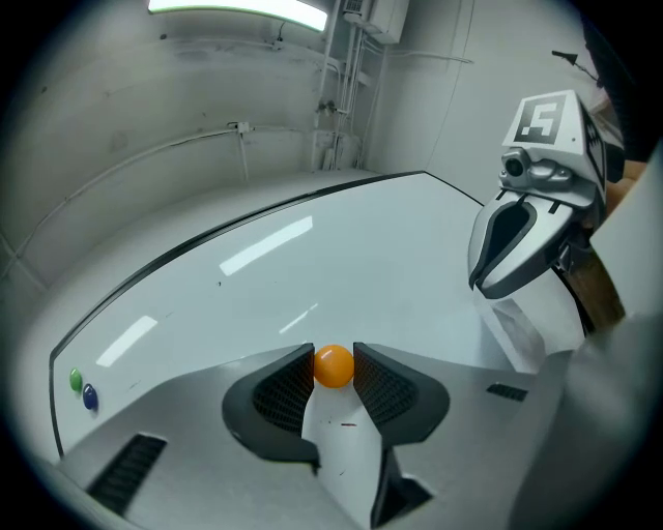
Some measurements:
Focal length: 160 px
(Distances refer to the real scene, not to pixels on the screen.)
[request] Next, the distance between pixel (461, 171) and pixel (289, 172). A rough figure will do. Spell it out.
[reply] Seven feet
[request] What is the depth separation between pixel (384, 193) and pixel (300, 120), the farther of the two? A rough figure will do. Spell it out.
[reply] Three feet
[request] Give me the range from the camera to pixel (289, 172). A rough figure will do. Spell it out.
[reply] Five feet
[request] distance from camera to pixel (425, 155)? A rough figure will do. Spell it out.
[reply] Five feet
